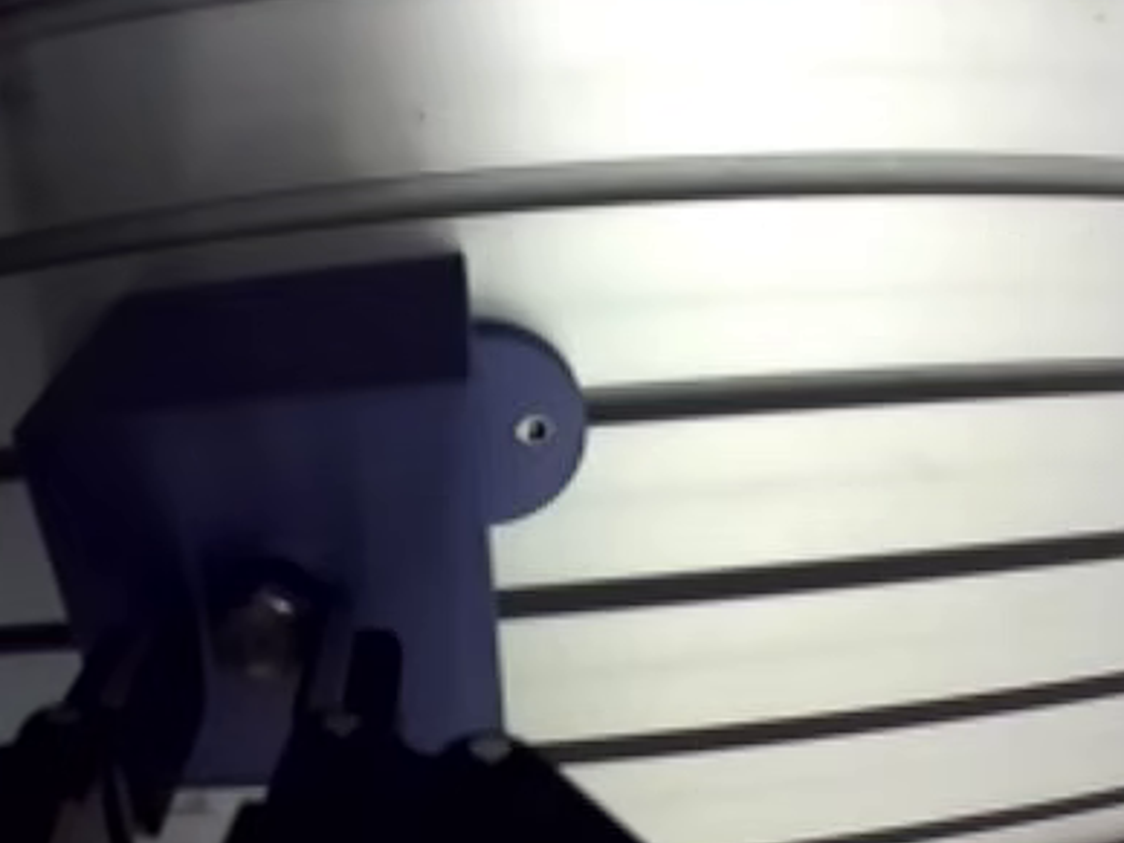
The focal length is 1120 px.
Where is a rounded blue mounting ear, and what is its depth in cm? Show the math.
Location: (531, 412)
Endpoints: (526, 331), (535, 508)
Span in pixels = √((535 - 526)² + (508 - 331)²) = 177 px
Physical span ≈ 3.9 cm
Depth = focal length · physical span / span in pixels = 1120 · 3.9 / 177 = 24.7 cm
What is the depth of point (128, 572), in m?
0.18
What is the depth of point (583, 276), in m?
0.23
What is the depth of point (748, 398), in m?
0.25
